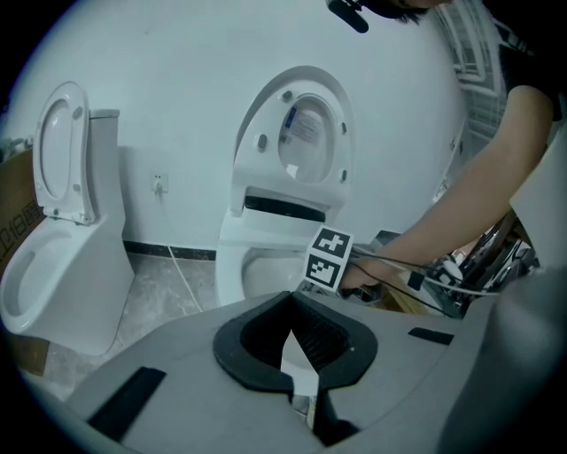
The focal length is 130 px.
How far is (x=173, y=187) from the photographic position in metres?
0.46

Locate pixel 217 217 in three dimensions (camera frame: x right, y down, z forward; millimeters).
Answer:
(-332, -40, 600)

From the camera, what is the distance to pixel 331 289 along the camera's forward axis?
204 mm

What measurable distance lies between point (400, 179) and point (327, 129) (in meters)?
0.87

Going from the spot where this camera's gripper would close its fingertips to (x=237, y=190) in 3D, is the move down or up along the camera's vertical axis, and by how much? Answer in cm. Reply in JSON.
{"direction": "up", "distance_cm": 15.1}

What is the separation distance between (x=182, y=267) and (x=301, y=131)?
2.873 feet

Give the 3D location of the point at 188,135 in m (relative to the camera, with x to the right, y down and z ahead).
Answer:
(-0.363, -0.336, 0.372)

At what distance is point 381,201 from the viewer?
0.92 metres

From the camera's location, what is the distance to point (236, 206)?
0.37m

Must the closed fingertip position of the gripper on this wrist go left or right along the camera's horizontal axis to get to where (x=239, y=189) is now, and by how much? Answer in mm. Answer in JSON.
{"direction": "left", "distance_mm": 136}

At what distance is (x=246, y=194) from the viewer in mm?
377

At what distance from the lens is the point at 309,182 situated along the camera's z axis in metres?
0.41

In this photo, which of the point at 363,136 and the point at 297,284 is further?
the point at 363,136

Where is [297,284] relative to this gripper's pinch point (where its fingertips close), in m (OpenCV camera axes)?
(0.035, 0.180, 0.399)

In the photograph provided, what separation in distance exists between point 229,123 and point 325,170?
0.40 m

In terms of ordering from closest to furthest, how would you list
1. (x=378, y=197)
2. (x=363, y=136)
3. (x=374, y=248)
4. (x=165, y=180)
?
1. (x=165, y=180)
2. (x=363, y=136)
3. (x=378, y=197)
4. (x=374, y=248)

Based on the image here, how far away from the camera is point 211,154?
1.454 ft

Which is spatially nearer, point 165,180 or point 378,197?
point 165,180

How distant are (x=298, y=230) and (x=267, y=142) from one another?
0.945ft

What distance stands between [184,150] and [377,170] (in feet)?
3.41

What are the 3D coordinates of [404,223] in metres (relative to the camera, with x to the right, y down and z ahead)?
(1.435, -0.025, 1.323)

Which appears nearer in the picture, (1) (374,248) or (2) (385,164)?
(2) (385,164)

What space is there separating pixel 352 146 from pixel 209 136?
53.8cm

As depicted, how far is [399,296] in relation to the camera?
0.68m

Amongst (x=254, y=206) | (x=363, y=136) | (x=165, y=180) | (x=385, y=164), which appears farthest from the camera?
(x=385, y=164)

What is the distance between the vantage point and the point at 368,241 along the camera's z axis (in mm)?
1206

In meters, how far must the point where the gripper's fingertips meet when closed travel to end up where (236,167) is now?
0.31
